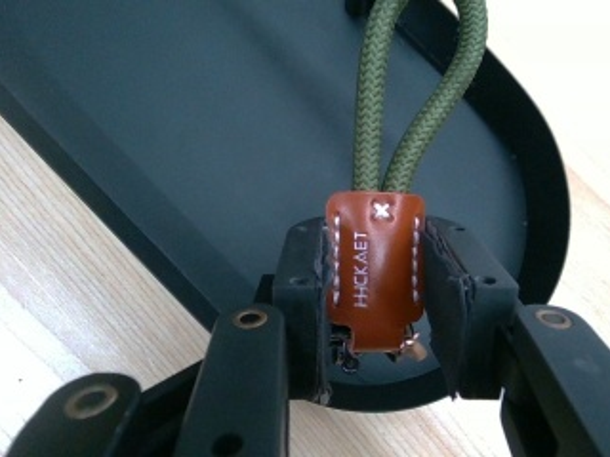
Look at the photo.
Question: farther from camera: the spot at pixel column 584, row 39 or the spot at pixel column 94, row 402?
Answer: the spot at pixel column 584, row 39

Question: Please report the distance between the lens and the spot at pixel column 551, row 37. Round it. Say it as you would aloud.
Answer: nineteen centimetres

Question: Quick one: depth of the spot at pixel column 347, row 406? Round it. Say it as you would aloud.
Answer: sixteen centimetres

